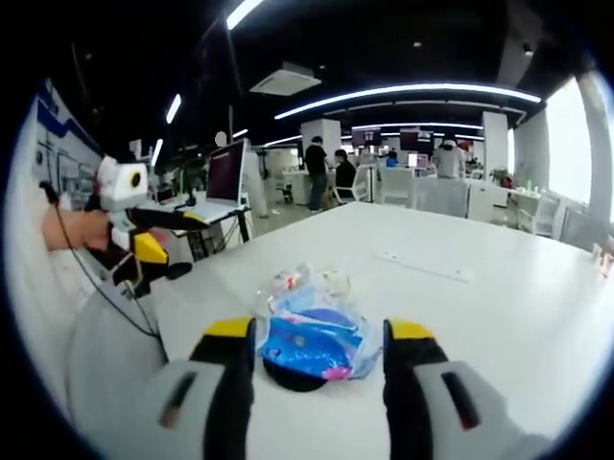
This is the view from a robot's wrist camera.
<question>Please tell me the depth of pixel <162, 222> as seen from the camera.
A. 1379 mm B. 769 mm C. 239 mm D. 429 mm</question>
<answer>C</answer>
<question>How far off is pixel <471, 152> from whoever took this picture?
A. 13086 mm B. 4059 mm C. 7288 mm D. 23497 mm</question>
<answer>B</answer>
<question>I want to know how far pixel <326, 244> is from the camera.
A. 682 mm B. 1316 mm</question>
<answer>A</answer>
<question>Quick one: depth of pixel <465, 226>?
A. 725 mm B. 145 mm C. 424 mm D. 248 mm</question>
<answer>A</answer>
